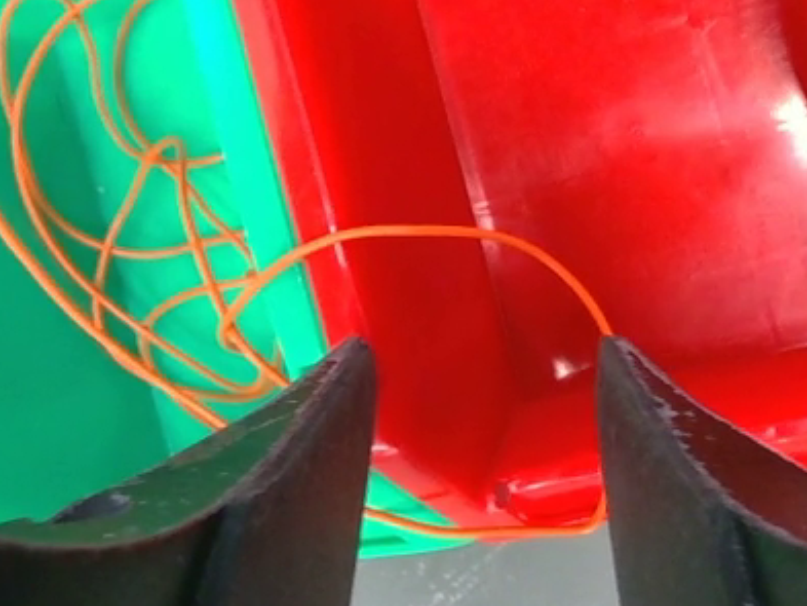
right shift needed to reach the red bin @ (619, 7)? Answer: Yes
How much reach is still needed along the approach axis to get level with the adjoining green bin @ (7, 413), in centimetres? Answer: Approximately 2.7 centimetres
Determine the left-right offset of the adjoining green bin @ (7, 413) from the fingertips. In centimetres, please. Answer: Left: 13.6 centimetres
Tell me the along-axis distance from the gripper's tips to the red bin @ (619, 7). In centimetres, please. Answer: Approximately 10.0 centimetres
